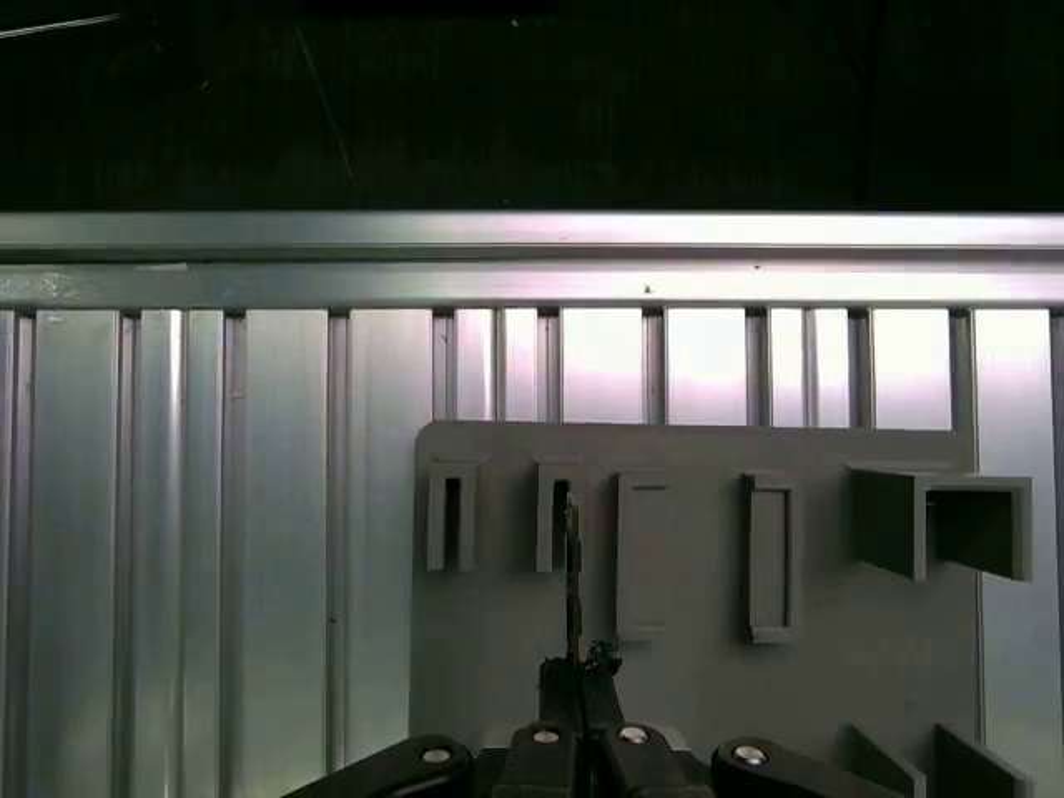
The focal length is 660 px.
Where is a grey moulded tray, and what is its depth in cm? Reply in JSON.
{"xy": [782, 577], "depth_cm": 23.0}
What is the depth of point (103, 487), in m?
0.24
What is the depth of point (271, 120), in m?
1.03
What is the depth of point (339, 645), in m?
0.24
